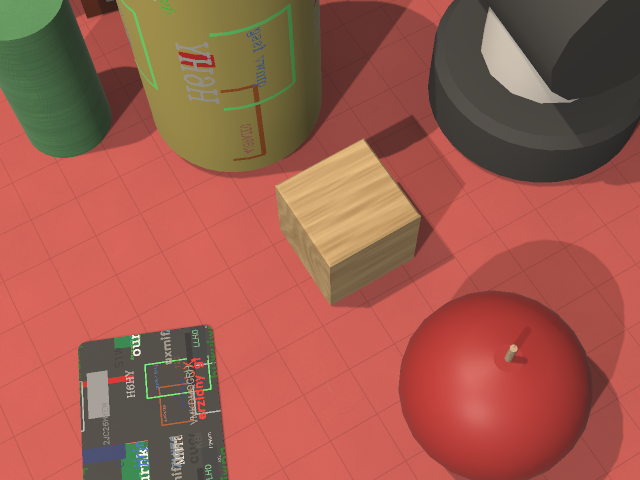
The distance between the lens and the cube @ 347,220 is 36 centimetres.
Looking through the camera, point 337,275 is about 36 centimetres away.
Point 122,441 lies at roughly 37 centimetres from the camera.
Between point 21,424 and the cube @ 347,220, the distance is 15 centimetres.
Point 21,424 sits 37 centimetres from the camera.
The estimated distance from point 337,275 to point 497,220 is 8 centimetres.
